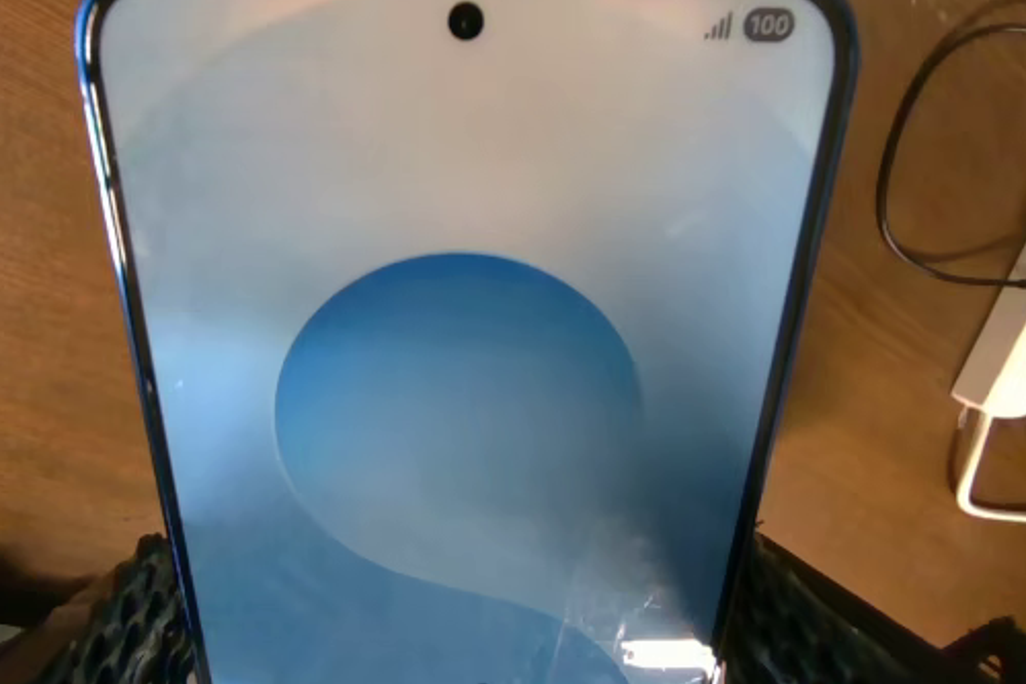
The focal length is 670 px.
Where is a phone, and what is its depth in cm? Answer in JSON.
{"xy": [466, 175], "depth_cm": 6.9}
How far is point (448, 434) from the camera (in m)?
0.081
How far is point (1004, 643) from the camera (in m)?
0.279
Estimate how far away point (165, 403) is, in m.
0.079
